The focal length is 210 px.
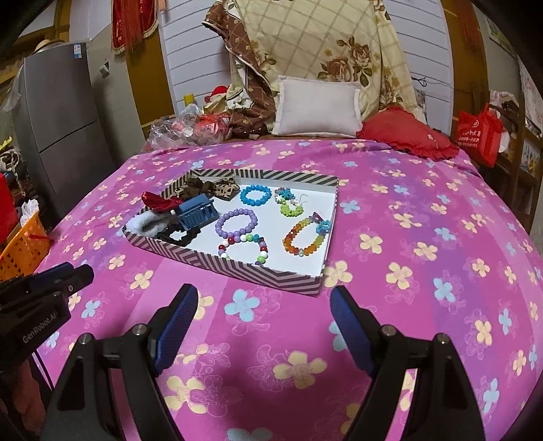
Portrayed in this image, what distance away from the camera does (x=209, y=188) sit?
396 mm

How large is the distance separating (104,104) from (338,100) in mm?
1796

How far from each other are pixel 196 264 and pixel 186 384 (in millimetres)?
155

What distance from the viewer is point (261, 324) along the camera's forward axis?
19.8 centimetres

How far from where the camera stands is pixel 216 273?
259 mm

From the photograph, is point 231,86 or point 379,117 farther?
point 231,86

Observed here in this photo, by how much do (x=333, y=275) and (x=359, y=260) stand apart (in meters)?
0.043

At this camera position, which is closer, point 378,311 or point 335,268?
point 378,311

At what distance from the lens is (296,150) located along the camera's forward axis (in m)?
0.557

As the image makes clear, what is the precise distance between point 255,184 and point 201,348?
1.062 ft

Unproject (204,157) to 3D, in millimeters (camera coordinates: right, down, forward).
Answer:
(-193, -252, 647)

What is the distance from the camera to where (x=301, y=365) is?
0.520 feet

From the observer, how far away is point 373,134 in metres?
0.639

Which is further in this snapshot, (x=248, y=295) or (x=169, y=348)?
(x=248, y=295)

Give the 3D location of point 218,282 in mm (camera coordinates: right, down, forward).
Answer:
(-54, 62, 248)

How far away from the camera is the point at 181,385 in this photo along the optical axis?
0.491ft

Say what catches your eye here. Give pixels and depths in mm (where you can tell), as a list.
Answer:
- shallow tray (238,268): 227 mm
- red bag (479,136)

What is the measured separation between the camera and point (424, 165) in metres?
0.450
